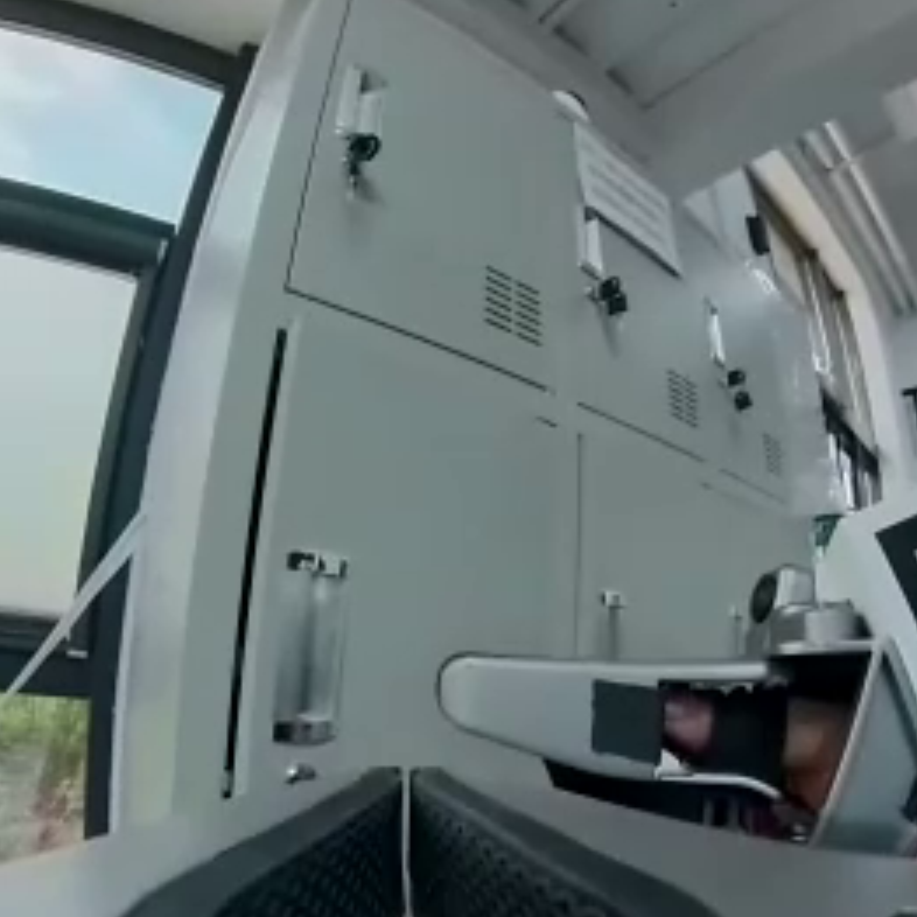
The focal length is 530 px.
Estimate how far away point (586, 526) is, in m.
0.459
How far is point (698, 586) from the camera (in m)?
0.556
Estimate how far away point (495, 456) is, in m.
0.410
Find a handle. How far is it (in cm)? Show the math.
Pixel: (306, 684)
Endpoints: (303, 745), (320, 553)
Span in pixels = √((320 − 303)² + (745 − 553)²) = 193 px
Physical span ≈ 11.3 cm
Depth = focal length × physical span / span in pixels = 530 × 11.3 / 193 = 31.0 cm
